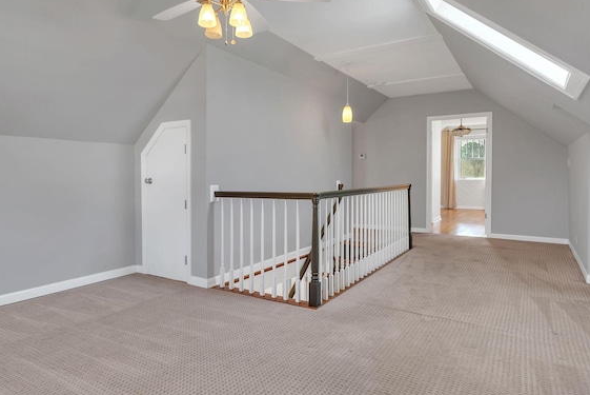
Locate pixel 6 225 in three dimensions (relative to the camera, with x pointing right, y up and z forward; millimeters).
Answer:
(-2582, -254, 3315)

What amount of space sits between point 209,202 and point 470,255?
369 centimetres

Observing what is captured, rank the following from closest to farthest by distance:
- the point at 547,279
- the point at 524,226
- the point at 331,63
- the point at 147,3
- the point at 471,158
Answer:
the point at 147,3, the point at 547,279, the point at 331,63, the point at 524,226, the point at 471,158

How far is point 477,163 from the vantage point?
471 inches

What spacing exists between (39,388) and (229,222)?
236 cm

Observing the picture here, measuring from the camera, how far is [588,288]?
3.80m

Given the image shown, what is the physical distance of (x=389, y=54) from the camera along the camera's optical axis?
4.89 metres

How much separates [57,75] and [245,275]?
264 centimetres

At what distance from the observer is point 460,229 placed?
7.81m

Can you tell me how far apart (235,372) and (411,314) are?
158cm

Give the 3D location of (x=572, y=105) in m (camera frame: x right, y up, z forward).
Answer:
(2.22, 0.73, 3.12)

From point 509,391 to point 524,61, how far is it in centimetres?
256

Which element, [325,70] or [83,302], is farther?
[325,70]

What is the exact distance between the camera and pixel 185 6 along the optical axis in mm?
2455

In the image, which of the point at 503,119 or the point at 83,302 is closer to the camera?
the point at 83,302

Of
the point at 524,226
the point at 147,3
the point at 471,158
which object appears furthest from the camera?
the point at 471,158

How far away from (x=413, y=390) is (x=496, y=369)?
588 mm

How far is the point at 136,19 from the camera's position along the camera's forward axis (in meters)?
3.12

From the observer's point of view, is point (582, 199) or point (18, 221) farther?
point (582, 199)

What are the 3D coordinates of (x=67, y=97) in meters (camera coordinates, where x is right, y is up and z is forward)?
(-2.09, 0.92, 3.43)

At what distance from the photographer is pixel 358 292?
12.0ft

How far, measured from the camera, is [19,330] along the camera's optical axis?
9.09ft

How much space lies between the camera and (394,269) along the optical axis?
458 cm
